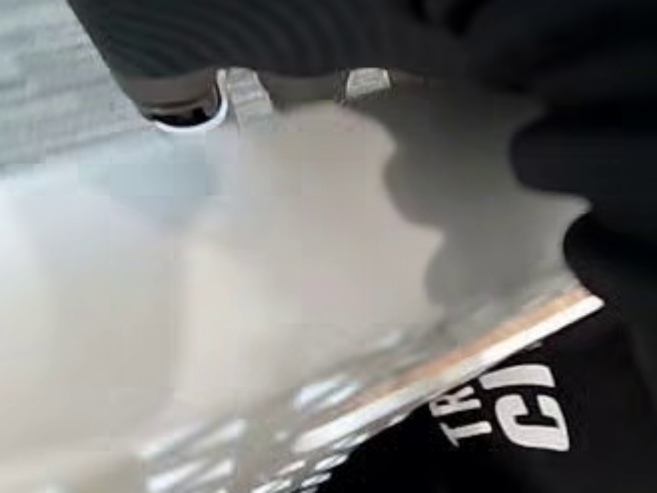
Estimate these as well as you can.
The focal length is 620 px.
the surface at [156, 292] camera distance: 69 millimetres
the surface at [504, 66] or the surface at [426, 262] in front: the surface at [504, 66]
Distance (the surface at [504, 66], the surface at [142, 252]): 41 millimetres
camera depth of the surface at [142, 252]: 69 millimetres
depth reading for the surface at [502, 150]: 85 millimetres
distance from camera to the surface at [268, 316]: 73 millimetres
